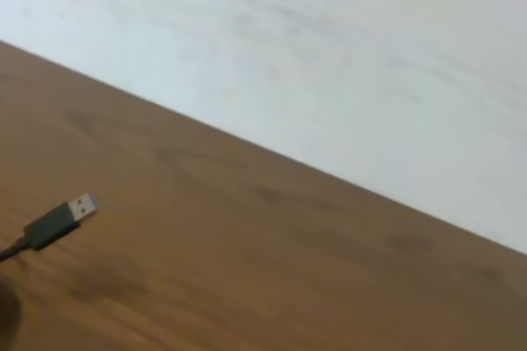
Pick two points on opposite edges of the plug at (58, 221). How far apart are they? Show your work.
Physical size ≈ 4.7 cm
Endpoints: (20, 246), (94, 199)
Size in pixels = √((94 - 20)² + (246 - 199)²) = 88 px
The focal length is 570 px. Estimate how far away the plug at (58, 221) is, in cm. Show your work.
Depth = focal length × physical size / size in pixels = 570 × 4.7 / 88 = 30.4 cm
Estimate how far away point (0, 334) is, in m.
0.306
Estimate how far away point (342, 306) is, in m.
0.428
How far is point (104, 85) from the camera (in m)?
0.630
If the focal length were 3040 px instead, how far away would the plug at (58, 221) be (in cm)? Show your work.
Depth = focal length × physical size / size in pixels = 3040 × 4.7 / 88 = 162.4 cm
